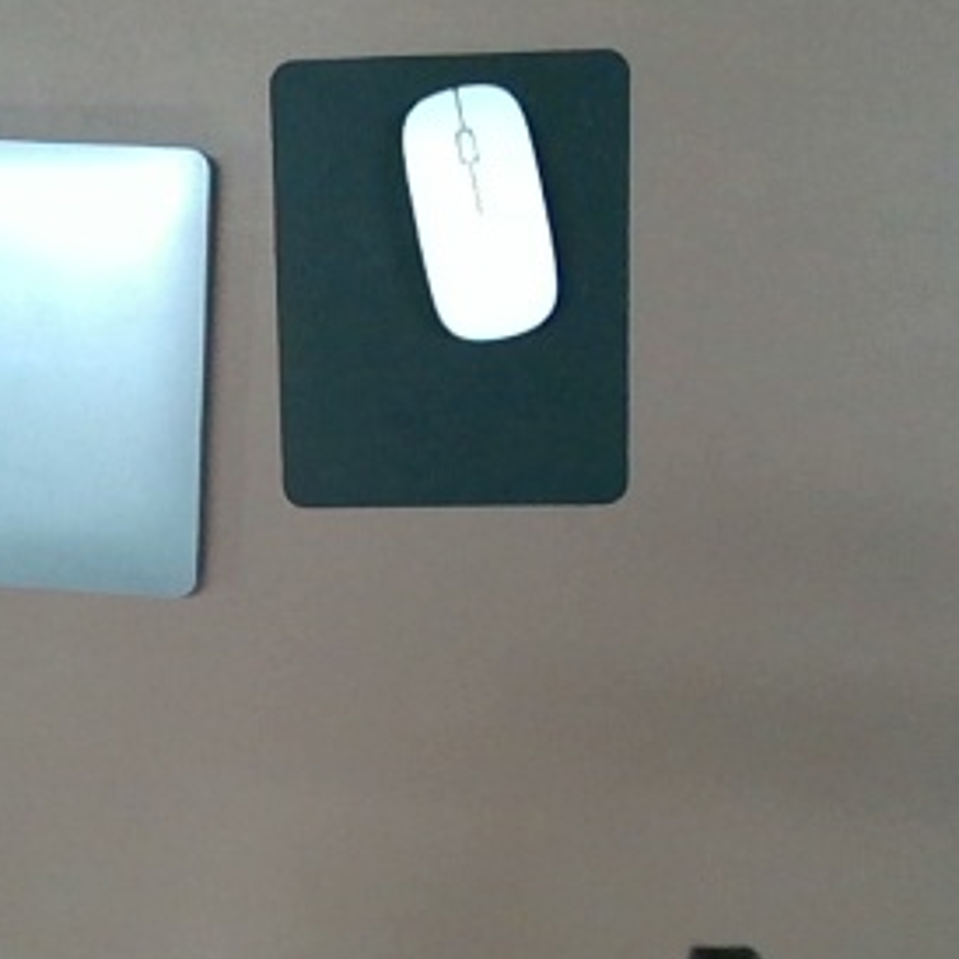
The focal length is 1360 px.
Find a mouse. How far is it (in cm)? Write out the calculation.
Location: (474, 166)
Edges: (458, 89), (503, 337)
Size in the image = √((503 − 458)² + (337 − 89)²) = 252 px
Actual size ≈ 11.2 cm
Distance from the camera = focal length × actual size ÷ size in the image = 1360 × 11.2 ÷ 252 = 60.4 cm
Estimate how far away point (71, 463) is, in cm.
65.3
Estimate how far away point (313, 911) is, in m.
0.692
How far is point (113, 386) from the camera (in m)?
0.645
